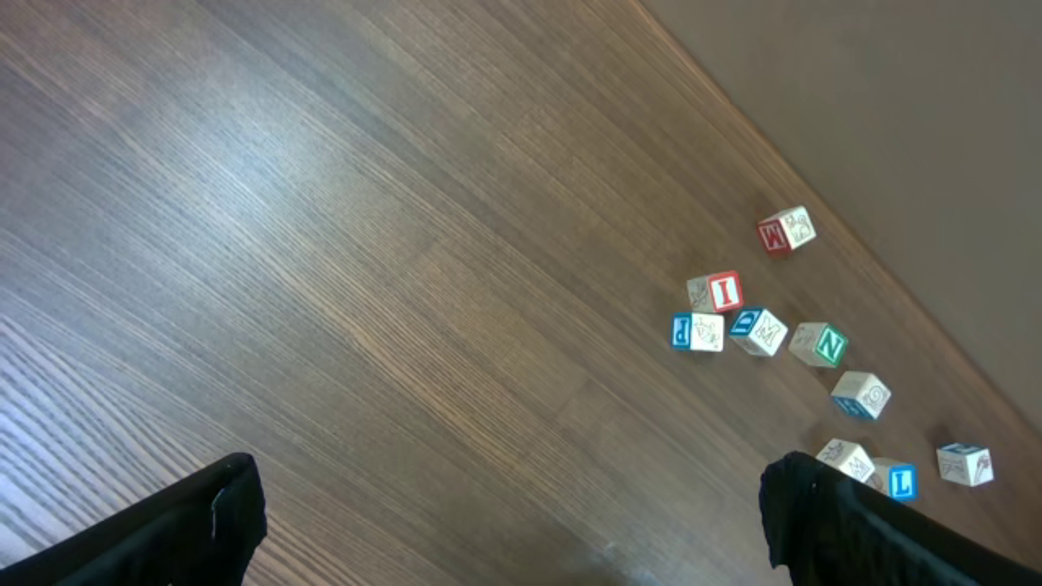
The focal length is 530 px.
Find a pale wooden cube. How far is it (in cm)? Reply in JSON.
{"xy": [858, 393], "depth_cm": 47.0}
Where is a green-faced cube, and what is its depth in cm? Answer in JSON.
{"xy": [819, 342], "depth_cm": 46.1}
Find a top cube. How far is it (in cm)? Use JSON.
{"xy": [787, 233], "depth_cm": 45.9}
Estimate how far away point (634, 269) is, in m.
0.451
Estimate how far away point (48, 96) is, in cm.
34.5
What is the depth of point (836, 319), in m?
0.505
